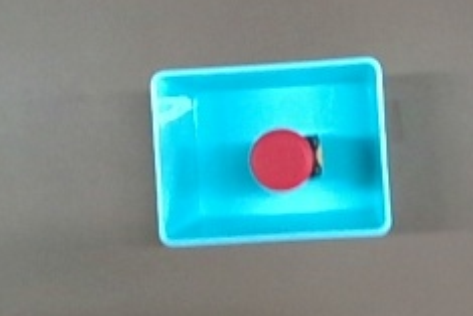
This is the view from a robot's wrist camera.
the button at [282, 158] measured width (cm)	4.3
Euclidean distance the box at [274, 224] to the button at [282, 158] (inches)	2.5
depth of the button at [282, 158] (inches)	18.5
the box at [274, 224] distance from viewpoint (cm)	51.3
